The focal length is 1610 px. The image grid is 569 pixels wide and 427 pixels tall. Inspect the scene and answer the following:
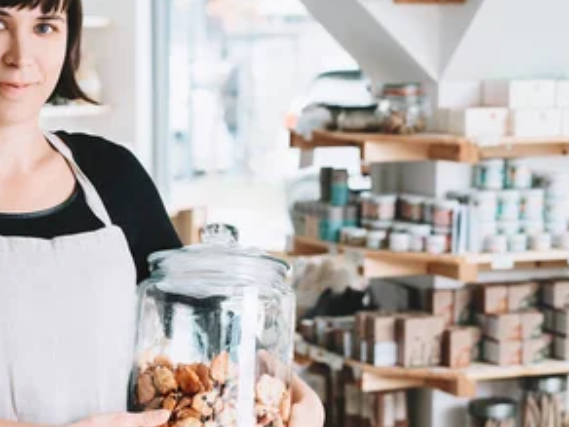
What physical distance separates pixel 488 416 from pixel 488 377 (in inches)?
5.0

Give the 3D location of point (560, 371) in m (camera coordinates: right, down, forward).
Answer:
(0.78, 0.45, 4.59)

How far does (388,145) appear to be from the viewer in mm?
4508

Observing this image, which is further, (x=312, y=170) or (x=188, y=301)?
(x=312, y=170)

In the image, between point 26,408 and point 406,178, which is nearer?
point 26,408

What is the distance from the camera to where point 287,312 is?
243 centimetres

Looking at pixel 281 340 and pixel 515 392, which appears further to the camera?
pixel 515 392

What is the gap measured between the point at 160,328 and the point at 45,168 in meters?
0.27

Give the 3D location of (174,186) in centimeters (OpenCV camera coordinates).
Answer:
(-55, -14, 806)

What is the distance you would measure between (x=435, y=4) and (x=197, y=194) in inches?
144

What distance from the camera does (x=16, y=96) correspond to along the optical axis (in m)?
2.05

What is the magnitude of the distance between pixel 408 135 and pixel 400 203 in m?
0.24

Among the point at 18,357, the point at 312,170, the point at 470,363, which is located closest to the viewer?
the point at 18,357

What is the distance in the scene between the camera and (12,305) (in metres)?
2.04

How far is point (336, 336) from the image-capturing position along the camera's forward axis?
15.3 feet

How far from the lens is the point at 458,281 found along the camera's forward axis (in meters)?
4.65

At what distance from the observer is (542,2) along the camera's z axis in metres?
4.48

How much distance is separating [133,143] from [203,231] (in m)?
5.42

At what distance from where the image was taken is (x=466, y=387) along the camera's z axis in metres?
4.39

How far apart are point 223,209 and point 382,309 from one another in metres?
3.36

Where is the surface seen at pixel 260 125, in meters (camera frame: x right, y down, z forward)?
(-0.12, -0.44, 8.10)

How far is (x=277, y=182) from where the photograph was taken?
812 cm

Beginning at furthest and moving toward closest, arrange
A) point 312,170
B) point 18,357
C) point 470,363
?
1. point 312,170
2. point 470,363
3. point 18,357
